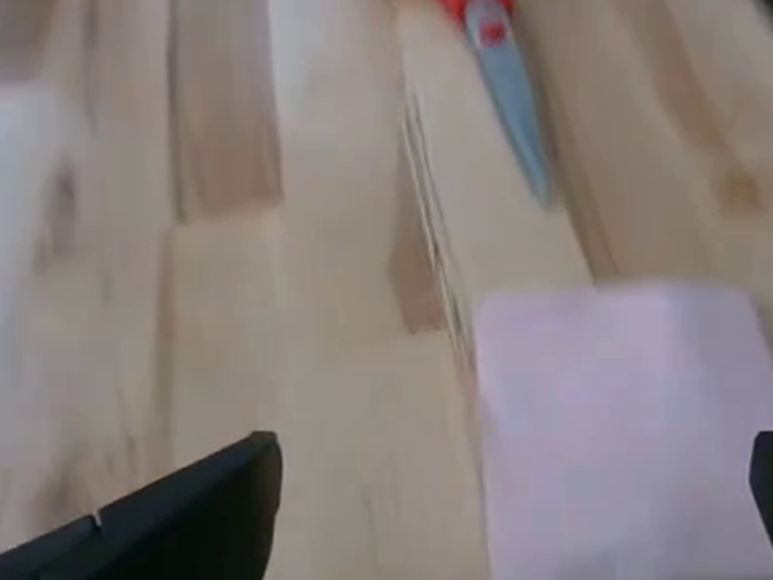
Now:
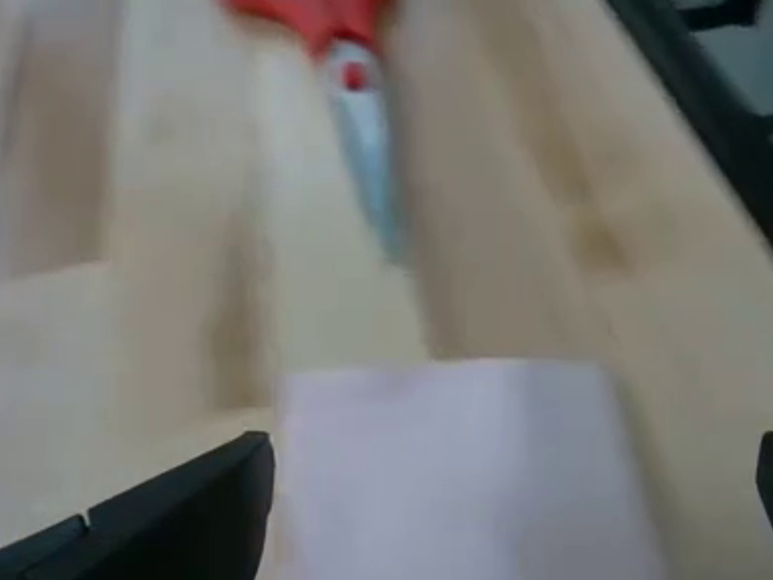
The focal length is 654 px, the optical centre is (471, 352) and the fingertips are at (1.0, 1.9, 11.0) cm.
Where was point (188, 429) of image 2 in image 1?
[380, 348]
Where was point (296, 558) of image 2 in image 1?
[499, 451]
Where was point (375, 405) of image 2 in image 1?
[553, 329]
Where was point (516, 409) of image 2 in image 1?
[678, 333]
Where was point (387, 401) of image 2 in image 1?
[562, 326]
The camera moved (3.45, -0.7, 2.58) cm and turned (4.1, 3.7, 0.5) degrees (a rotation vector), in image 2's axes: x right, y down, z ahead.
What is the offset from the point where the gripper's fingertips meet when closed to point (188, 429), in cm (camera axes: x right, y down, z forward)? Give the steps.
In image 1: (380, 348)
Lens distortion: small
Corrected for the turn = (380, 348) rotated by (-4.1, -3.7, -0.5) degrees = (336, 396)
Parallax in x = 336 - 188 = 148 px
Pixels from centre = 336 - 471 = -135 px
Depth = (focal length · move right - pixels from centre · move ahead) / parallax = (654 · 3.45 - (-135) · 2.58) / 148 = (2256.3 - (-348.3)) / 148 = 2604.6 / 148 = 17.6 cm
Right of the camera = (x - centre x) · depth / focal length = (188 - 471) · 17.6 / 654 = -7.6 cm
Down from the camera = (y - centre y) · depth / focal length = (429 - 352) · 17.6 / 654 = 2.1 cm
From the fingertips = (right, down, depth) - fingertips = (-7.6, 2.1, 17.6) - (1.0, 1.9, 11.0) = (-8.6, 0.2, 6.6) cm
If I closed now, would that point be between the fingertips? no
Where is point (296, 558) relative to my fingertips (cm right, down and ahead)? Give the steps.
In image 1: (499, 451)
Lens distortion: small
Corrected for the turn = (499, 451) rotated by (-4.1, -3.7, -0.5) degrees = (458, 499)
Parallax in x = 458 - 296 = 162 px
Pixels from centre = 458 - 471 = -13 px
Depth = (focal length · move right - pixels from centre · move ahead) / parallax = (654 · 3.45 - (-13) · 2.58) / 162 = (2256.3 - (-33.54)) / 162 = 2289.84 / 162 = 14.1 cm
Right of the camera = (x - centre x) · depth / focal length = (296 - 471) · 14.1 / 654 = -3.8 cm
Down from the camera = (y - centre y) · depth / focal length = (558 - 352) · 14.1 / 654 = 4.4 cm
From the fingertips = (right, down, depth) - fingertips = (-3.8, 4.4, 14.1) - (1.0, 1.9, 11.0) = (-4.8, 2.5, 3.1) cm
If I closed now, would that point be between the fingertips? no
